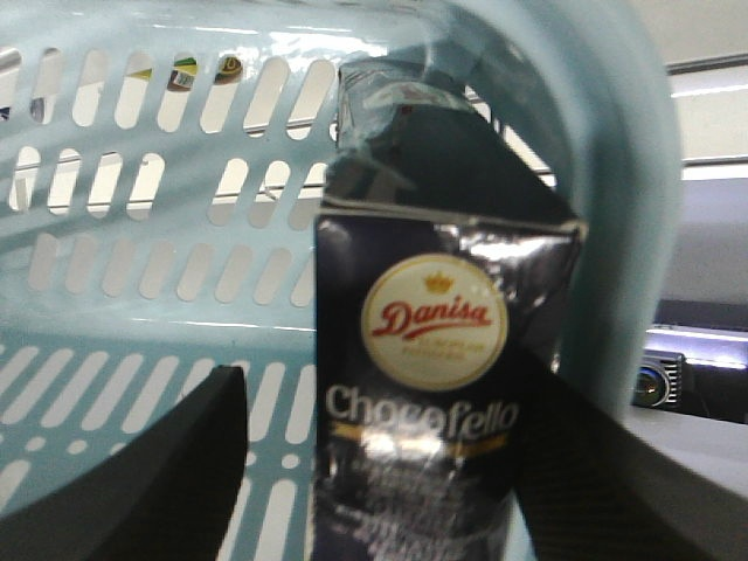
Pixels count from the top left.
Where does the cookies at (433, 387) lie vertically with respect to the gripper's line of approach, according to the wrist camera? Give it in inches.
up by 0.8 in
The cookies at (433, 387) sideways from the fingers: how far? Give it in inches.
right by 0.3 in
